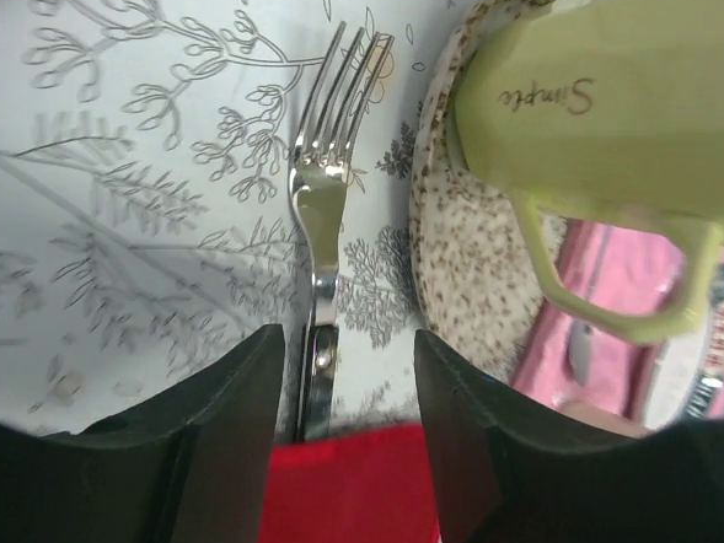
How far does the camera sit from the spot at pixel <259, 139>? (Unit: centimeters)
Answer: 15.5 centimeters from the camera.
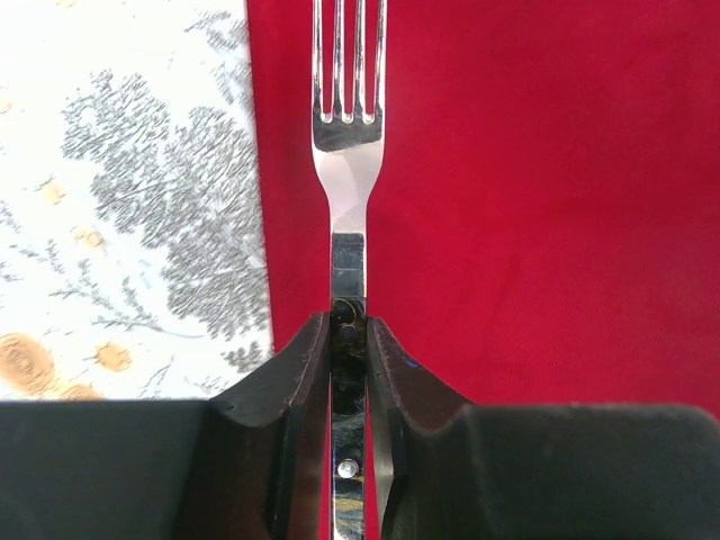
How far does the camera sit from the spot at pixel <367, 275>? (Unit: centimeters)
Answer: 21.7 centimeters from the camera.
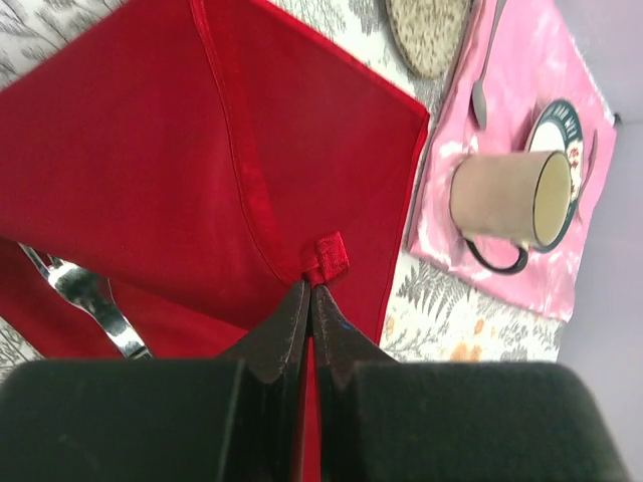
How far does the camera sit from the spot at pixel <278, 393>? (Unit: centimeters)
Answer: 4.2 centimeters from the camera.
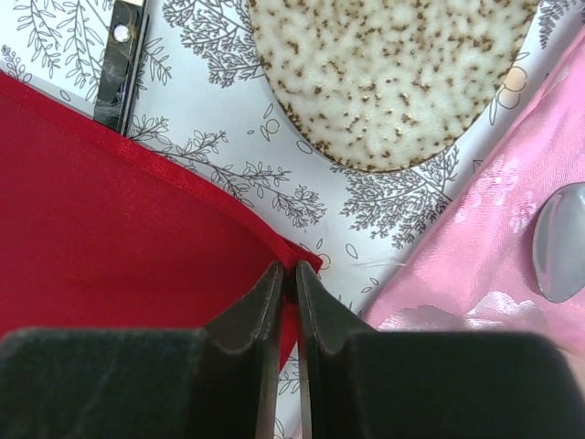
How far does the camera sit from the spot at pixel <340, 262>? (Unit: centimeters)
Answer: 16.6 centimeters from the camera.
